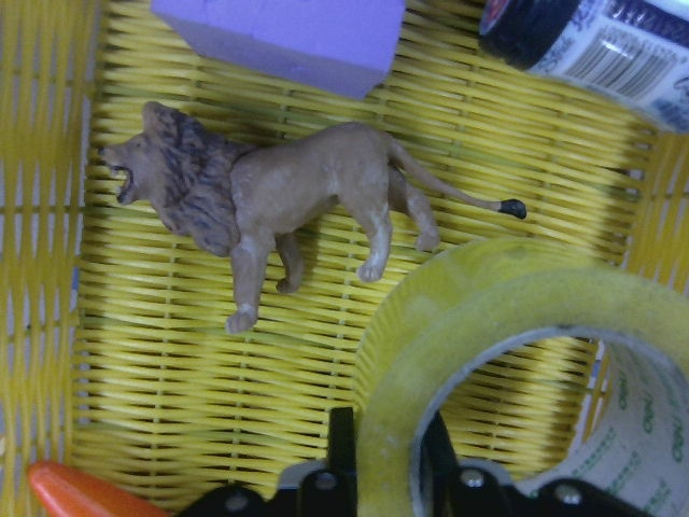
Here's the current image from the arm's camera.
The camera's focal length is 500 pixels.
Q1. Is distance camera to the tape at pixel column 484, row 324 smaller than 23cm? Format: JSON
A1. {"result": true}

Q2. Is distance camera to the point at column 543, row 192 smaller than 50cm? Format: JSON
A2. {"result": true}

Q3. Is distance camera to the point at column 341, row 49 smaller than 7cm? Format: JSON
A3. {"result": false}

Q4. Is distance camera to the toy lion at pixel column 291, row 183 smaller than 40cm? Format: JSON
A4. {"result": true}

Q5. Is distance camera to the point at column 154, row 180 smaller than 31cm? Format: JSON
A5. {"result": true}

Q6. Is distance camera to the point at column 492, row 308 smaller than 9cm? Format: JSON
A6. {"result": false}

